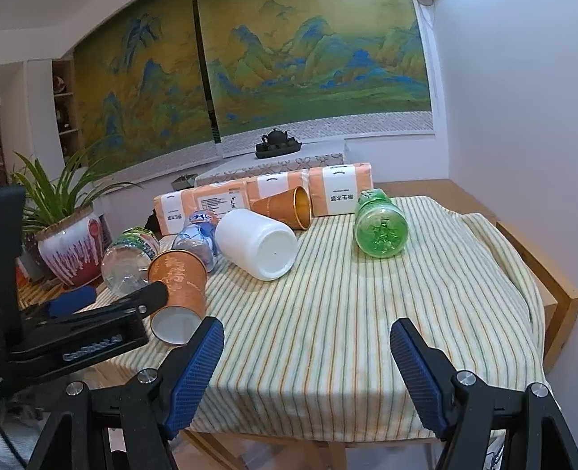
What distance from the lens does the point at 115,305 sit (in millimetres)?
136

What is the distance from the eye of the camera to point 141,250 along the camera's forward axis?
0.325 m

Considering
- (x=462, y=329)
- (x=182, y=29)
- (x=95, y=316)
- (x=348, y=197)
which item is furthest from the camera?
(x=182, y=29)

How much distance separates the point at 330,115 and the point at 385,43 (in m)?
0.632

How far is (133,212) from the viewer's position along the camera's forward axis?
224.5 centimetres

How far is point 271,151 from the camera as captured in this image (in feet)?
4.403

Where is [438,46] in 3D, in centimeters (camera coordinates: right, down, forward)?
(92.0, -122.2, 125.3)

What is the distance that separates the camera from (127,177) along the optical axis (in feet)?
6.914

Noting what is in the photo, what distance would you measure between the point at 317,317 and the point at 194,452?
3.004 feet

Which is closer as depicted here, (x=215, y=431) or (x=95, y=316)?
(x=95, y=316)

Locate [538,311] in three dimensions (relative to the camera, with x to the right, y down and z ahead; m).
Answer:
(0.263, 0.078, 0.193)

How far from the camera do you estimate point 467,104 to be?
112.0 cm

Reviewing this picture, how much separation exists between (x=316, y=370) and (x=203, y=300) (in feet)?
0.442

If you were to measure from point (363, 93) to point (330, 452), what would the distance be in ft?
5.910

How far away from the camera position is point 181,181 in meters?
1.890

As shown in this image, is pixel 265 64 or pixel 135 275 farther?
pixel 265 64

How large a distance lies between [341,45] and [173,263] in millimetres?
1760

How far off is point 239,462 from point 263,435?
632mm

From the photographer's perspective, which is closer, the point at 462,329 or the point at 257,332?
the point at 462,329

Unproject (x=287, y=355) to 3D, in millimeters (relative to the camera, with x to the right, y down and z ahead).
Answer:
(-2, 101, 217)

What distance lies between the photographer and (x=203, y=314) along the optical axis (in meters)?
0.249

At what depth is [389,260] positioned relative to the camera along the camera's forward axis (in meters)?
0.323

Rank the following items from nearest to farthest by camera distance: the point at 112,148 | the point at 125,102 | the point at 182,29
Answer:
1. the point at 182,29
2. the point at 125,102
3. the point at 112,148
